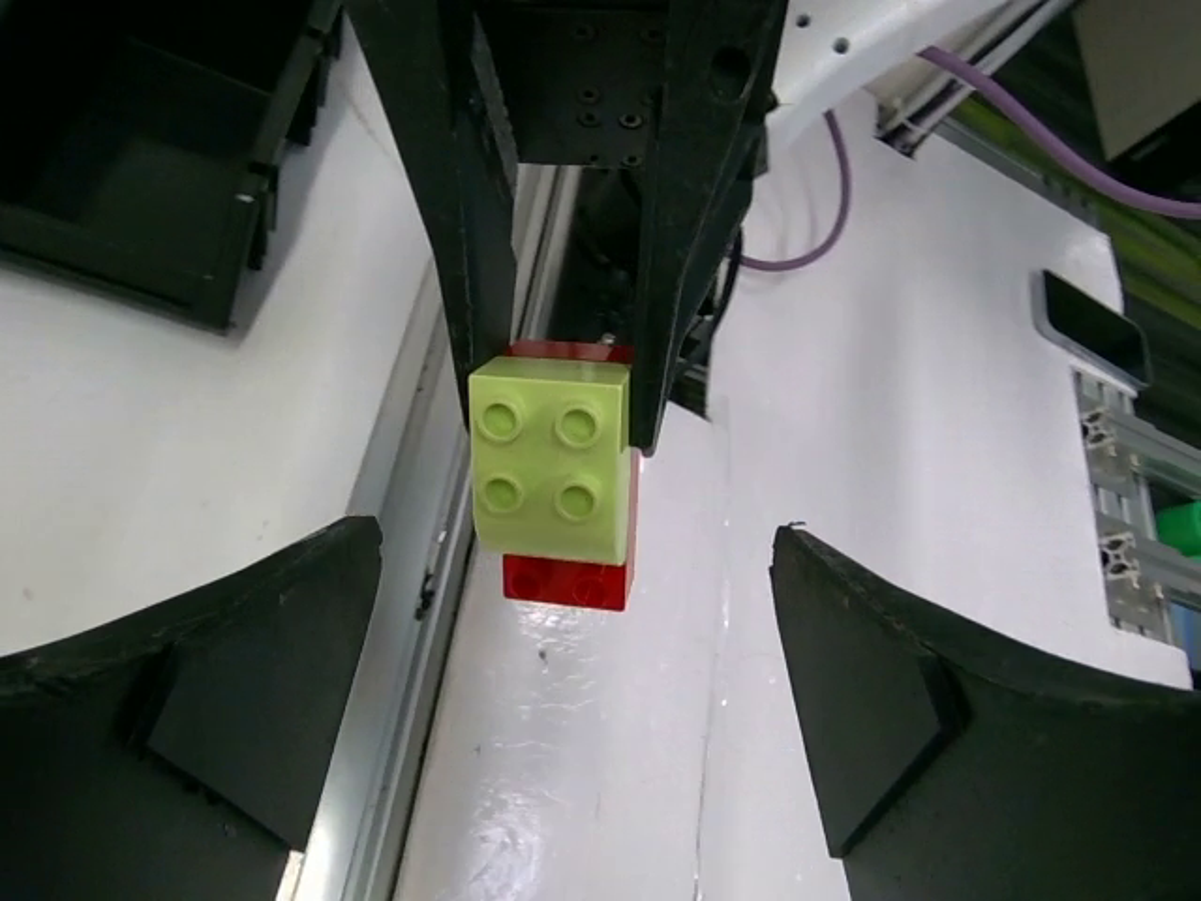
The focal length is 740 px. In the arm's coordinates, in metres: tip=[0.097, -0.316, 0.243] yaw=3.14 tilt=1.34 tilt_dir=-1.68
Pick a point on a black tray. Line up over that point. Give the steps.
Black tray: at (152, 113)
Going straight down, the gripper lands at: (549, 555)
Offset right in the image ≈ -0.160 m
Offset up in the image ≈ 0.280 m
Image right, in the arm's axes = (cos(yaw), sin(yaw)) = (cos(3.14), sin(3.14)) = (-1.000, 0.002)
Image up, in the arm's axes = (-sin(yaw), cos(yaw)) = (-0.002, -1.000)
Move = offset right · image right + offset up · image up = -0.160 · (-1.000, 0.002) + 0.280 · (-0.002, -1.000) = (0.159, -0.280) m
Goal = tip + move = (0.097, -0.316) + (0.159, -0.280) = (0.256, -0.596) m
Distance to move = √(0.159² + (-0.280)²) = 0.322 m
Lined up before the move (within 0.02 m)? 0.322 ≥ 0.02, so no
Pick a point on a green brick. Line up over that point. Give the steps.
Green brick: at (548, 417)
Going straight down, the gripper lands at: (549, 555)
Offset right in the image ≈ -0.008 m
Offset up in the image ≈ 0.023 m
Image right, in the arm's axes = (cos(yaw), sin(yaw)) = (cos(3.14), sin(3.14)) = (-1.000, 0.002)
Image up, in the arm's axes = (-sin(yaw), cos(yaw)) = (-0.002, -1.000)
Move = offset right · image right + offset up · image up = -0.008 · (-1.000, 0.002) + 0.023 · (-0.002, -1.000) = (0.008, -0.023) m
Goal = tip + move = (0.097, -0.316) + (0.008, -0.023) = (0.105, -0.339) m
Distance to move = √(0.008² + (-0.023)²) = 0.024 m
Lined up before the move (within 0.02 m)? 0.024 ≥ 0.02, so no
